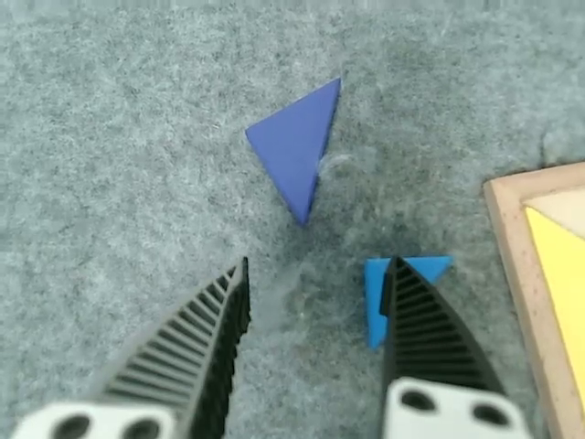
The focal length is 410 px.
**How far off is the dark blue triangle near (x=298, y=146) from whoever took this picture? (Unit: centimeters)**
17.3 cm.

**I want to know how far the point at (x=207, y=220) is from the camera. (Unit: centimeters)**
17.7 cm.

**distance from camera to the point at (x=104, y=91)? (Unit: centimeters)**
19.0 cm.

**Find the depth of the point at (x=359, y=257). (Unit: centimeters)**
17.1 cm.

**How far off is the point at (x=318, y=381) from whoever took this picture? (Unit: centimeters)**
16.3 cm.

